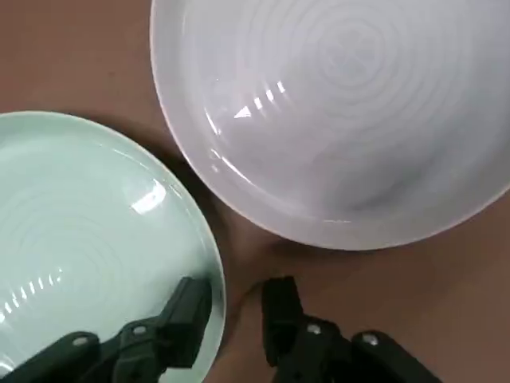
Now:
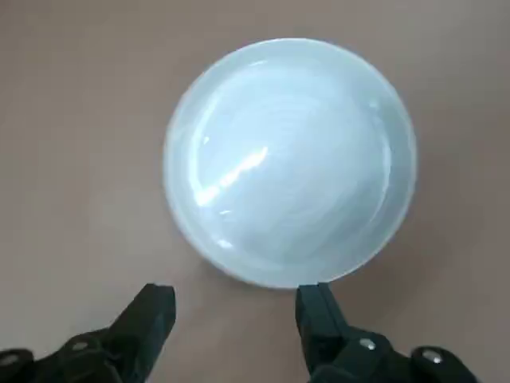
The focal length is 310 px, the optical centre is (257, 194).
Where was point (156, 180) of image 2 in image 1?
[138, 69]
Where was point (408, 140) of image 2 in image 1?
out of view
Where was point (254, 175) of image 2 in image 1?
[297, 67]
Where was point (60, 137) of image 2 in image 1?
out of view
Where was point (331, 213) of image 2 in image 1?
[415, 138]
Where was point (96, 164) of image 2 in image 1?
[42, 36]
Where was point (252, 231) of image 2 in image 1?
[286, 160]
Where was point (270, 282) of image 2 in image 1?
[311, 240]
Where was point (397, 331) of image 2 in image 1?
[488, 323]
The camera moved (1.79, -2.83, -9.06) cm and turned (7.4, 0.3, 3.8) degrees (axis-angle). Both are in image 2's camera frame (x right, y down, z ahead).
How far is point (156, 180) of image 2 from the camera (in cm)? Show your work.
In image 1: (138, 69)
Lens distortion: small
With the camera's turn undone = (138, 69) rotated by (-7.4, -0.3, -3.8) degrees = (135, 121)
Parallax in y = 121 − 180 = -59 px
Pixels from centre = 121 − 194 = -73 px
Depth = (focal length × move down − pixels from centre × move ahead) / parallax = (310 × (-2.83) − (-73) × (-9.06)) / (-59) = (-877.3 − 661.38) / (-59) = -1538.68 / (-59) = 26.1 cm
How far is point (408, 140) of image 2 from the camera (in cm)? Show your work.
In image 1: out of view, so can't triangulate
Depth ≈ 23.1 cm
